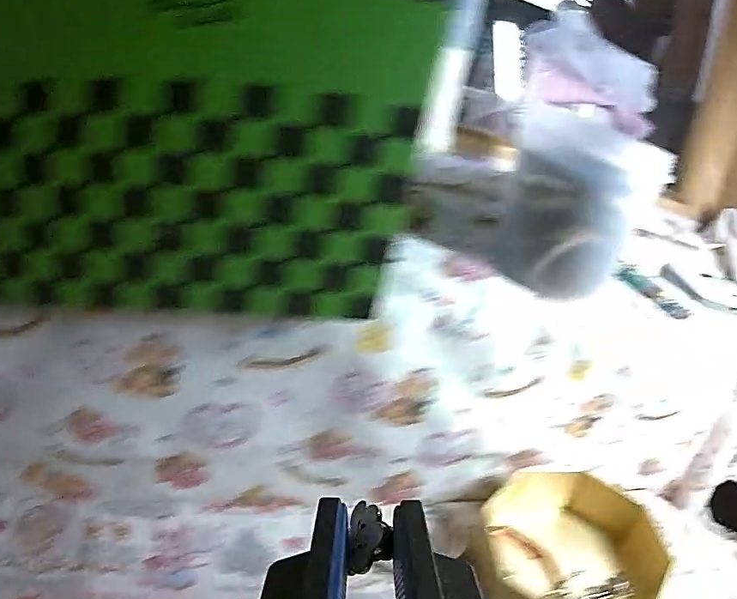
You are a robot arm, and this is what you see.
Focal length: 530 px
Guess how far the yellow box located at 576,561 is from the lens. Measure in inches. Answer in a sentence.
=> Relative to the camera, the yellow box located at 576,561 sits at a depth of 11.2 in.
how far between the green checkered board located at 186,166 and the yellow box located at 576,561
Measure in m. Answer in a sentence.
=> Between the green checkered board located at 186,166 and the yellow box located at 576,561, the distance is 0.309 m.
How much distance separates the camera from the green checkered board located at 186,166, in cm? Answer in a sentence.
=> From the lens, the green checkered board located at 186,166 is about 17.2 cm away.
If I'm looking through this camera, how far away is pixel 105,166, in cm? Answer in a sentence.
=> Looking through the camera, pixel 105,166 is about 16.4 cm away.
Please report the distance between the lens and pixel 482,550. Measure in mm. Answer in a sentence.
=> Seen from the camera, pixel 482,550 lies at a depth of 263 mm.
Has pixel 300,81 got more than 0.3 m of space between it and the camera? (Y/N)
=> N
